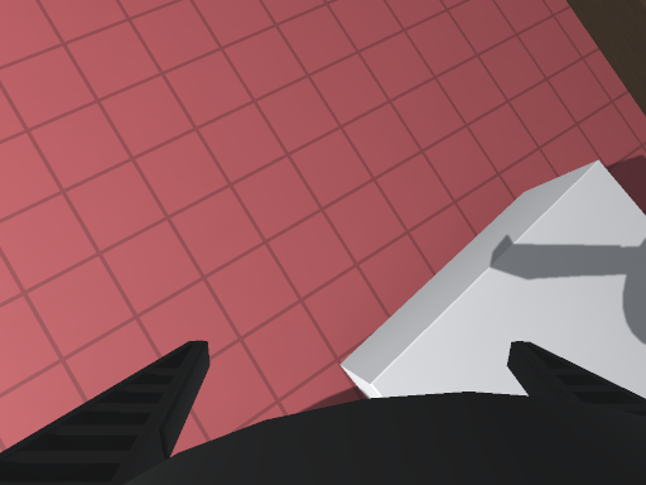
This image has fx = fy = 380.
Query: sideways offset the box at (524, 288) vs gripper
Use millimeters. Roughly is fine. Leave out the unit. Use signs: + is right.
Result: +100
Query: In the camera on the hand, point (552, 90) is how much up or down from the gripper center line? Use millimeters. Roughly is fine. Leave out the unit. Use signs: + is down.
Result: -75
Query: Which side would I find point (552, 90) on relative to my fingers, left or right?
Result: right
